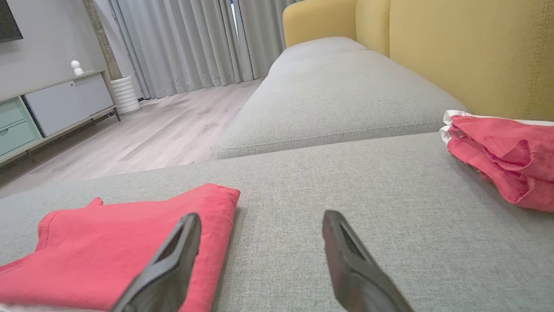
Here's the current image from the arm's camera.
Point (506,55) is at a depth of 56.4 cm.
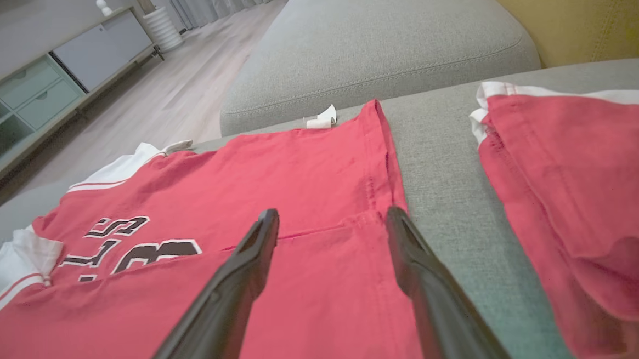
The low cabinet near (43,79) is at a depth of 172.5 cm.
